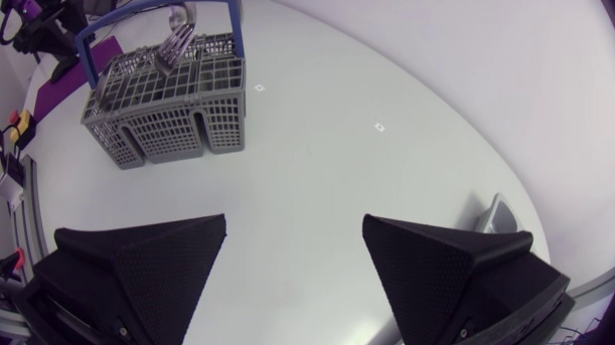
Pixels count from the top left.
> camera to the point at (224, 264) distance pls
1: 42 cm
2: 25 cm
3: 126 cm
4: 73 cm
2
> Estimate the real-world distance between the point at (463, 127) and the point at (121, 106).
1: 68 cm
2: 130 cm
1
> 80 cm: is the point at (463, 127) farther than that from the camera?
1: No
2: Yes
1
